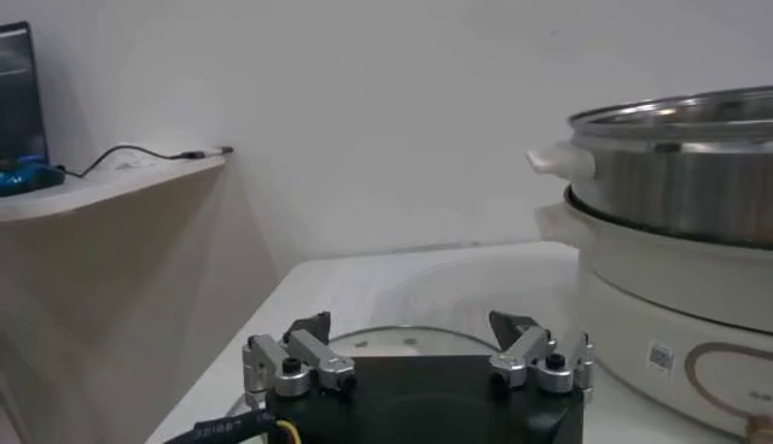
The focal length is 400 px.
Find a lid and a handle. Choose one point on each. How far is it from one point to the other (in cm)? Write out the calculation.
Lid: pixel (728, 112), depth ≈ 40.9 cm
Handle: pixel (562, 161), depth ≈ 32.2 cm
Offset across the image ≈ 22.3 cm
Depth offset = 40.9 - 32.2 = 8.7 cm
Distance = sqrt(offset across the image^2 + depth offset^2) = sqrt(22.3^2 + 8.7^2) = 23.9 cm
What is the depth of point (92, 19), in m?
0.674
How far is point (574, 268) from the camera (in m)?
0.559
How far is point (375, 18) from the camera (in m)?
0.610
